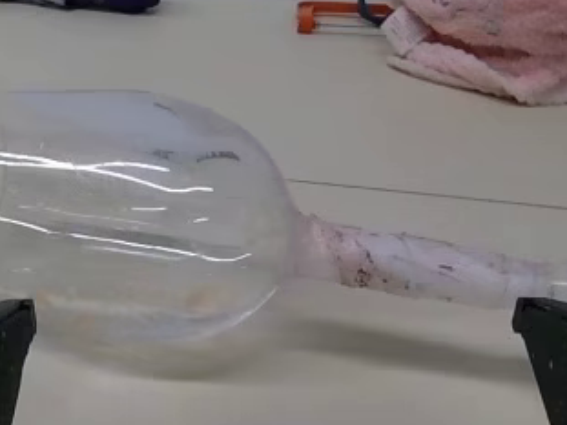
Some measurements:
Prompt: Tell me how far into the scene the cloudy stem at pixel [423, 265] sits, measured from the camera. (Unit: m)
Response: 0.202 m

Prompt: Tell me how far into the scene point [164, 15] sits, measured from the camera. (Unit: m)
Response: 0.576 m

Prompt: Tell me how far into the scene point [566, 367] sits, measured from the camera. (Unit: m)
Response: 0.096 m

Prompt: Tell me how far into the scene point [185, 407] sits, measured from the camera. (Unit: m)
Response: 0.188 m

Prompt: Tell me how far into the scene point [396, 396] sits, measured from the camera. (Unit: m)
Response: 0.200 m

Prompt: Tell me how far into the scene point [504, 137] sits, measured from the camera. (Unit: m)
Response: 0.398 m

